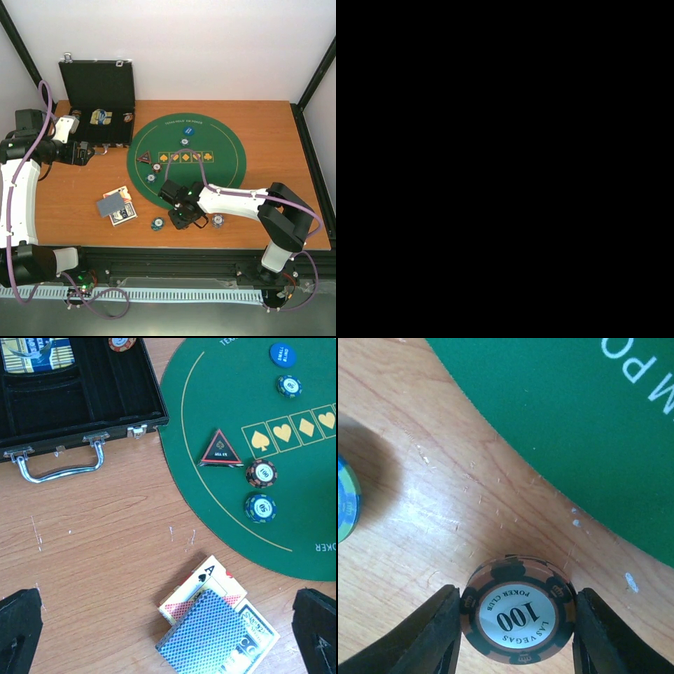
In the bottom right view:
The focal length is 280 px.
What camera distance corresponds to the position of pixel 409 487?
0.108 metres

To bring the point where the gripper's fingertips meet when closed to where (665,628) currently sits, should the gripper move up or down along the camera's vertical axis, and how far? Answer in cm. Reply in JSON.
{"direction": "down", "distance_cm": 1.9}

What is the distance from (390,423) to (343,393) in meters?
0.019

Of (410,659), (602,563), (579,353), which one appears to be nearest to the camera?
(410,659)

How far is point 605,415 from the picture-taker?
93 millimetres

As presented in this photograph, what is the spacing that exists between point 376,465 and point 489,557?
2.24 inches

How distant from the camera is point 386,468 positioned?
0.107 m

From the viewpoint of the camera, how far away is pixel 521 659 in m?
0.095

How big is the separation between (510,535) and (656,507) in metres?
0.057

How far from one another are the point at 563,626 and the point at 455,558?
5.0 cm

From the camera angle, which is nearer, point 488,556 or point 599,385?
point 599,385

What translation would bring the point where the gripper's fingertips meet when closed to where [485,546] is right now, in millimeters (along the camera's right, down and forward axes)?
(-13, -17, 17)

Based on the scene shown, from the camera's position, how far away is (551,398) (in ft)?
0.307

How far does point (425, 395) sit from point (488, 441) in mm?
28

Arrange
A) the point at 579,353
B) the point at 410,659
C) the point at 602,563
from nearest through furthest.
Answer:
the point at 410,659 < the point at 579,353 < the point at 602,563

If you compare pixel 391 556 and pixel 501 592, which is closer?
pixel 501 592

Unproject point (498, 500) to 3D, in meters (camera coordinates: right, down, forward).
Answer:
(-0.003, -0.002, 0.107)

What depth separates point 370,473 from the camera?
108mm

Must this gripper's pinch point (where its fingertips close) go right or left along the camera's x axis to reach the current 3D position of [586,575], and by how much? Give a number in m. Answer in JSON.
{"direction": "right", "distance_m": 0.028}

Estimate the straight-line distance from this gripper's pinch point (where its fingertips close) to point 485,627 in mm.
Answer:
14

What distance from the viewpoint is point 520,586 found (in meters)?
0.090

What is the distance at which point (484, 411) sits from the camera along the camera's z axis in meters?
0.097

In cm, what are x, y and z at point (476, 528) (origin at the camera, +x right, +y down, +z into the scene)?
(-1.2, 0.9, 11.0)

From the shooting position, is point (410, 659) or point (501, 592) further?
point (501, 592)

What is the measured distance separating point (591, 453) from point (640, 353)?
0.035 metres

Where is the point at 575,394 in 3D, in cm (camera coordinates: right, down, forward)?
(2.4, -3.8, 9.2)

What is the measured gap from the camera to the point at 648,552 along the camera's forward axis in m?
0.105
